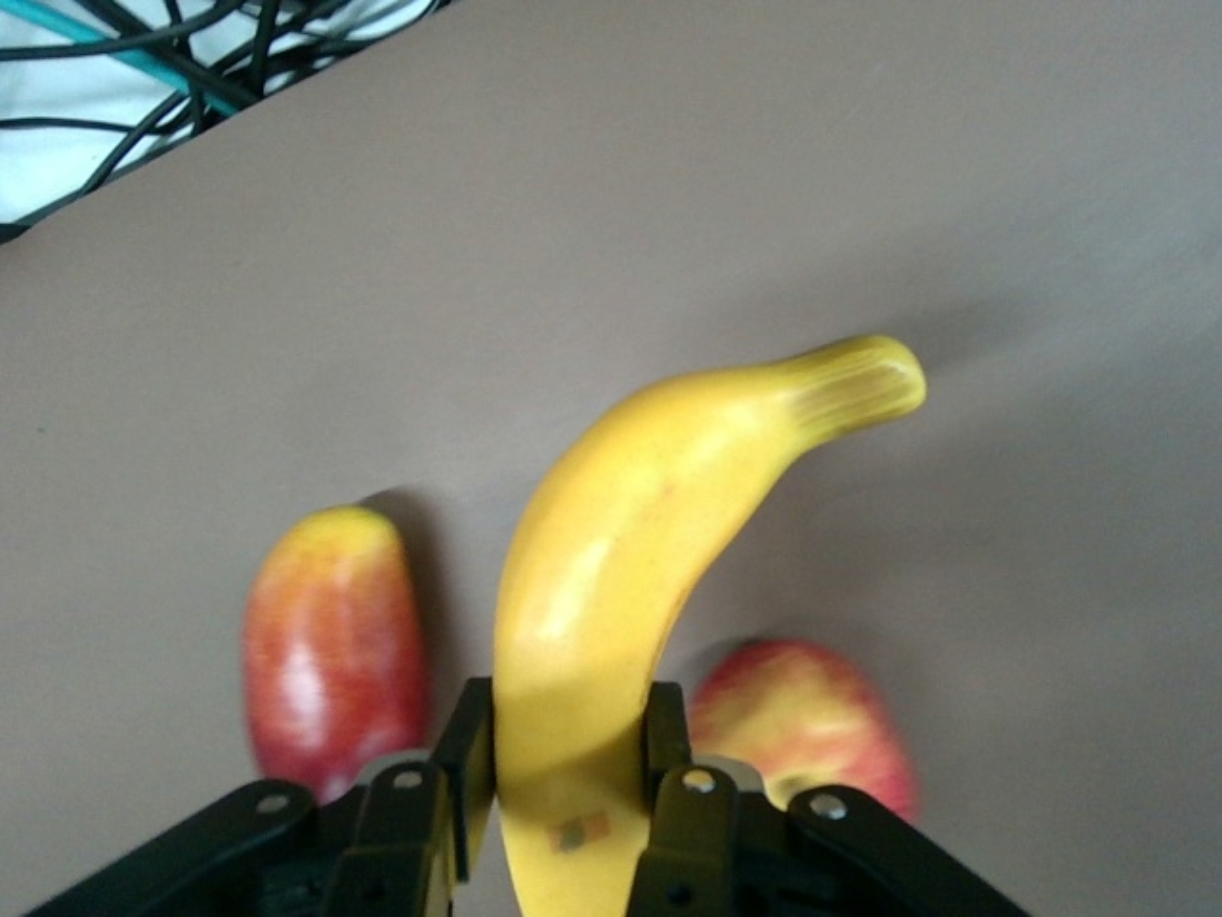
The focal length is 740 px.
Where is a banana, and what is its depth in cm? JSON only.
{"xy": [631, 572], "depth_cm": 14.1}
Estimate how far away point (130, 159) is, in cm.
31.2
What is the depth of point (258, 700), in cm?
25.4
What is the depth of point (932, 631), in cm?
26.3
